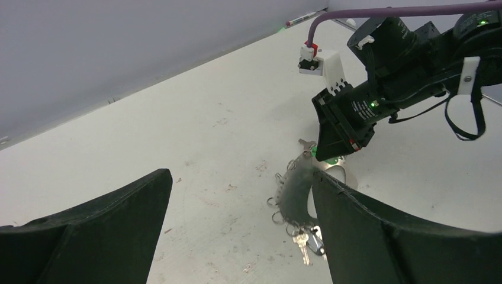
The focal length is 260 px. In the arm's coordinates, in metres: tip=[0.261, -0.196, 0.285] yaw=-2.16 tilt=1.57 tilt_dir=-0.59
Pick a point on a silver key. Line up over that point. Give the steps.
Silver key: pixel (300, 239)
Going straight down, the gripper lands at: (248, 279)
Gap right in the picture ~ 0.080 m
Gap up in the picture ~ 0.056 m
Picture right, in the arm's axes = (cos(yaw), sin(yaw)) = (cos(-2.16), sin(-2.16)) = (-0.556, -0.831)
Picture up, in the arm's axes = (-sin(yaw), cos(yaw)) = (0.831, -0.556)
Move = gap right * picture right + gap up * picture up = 0.080 * (-0.556, -0.831) + 0.056 * (0.831, -0.556) = (0.002, -0.098) m
Goal = tip + move = (0.261, -0.196) + (0.002, -0.098) = (0.263, -0.294) m
Distance to move = sqrt(0.002**2 + (-0.098)**2) = 0.098 m
Lined up before the move (within 0.02 m)? 0.098 >= 0.02, so no
